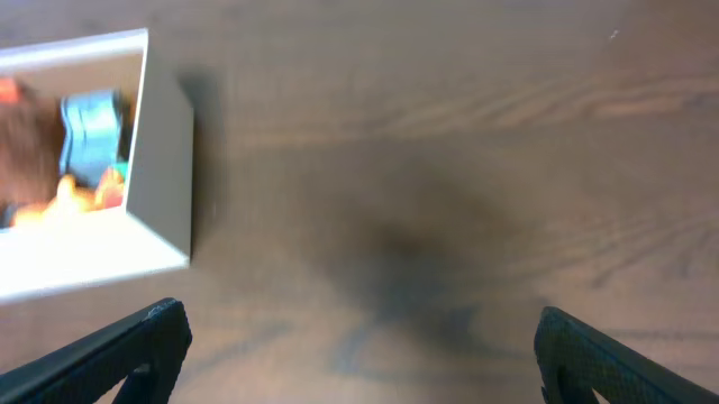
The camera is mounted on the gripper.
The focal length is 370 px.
**Depth estimate for the box at (126, 241), please. (Unit: cm)**
26.8 cm

**how much do i slide the jaws over and up or down so they're lined up on the brown plush toy at (30, 121)
(Unit: cm)**
left: 27.7 cm / up: 0.5 cm

**Distance the end effector must still advance to draw level with the brown plush toy at (30, 121) in cm?**
23.1 cm

**Whether the box at (126, 241) is to the gripper's right. Write 1 for yes and 0 for no.**
0

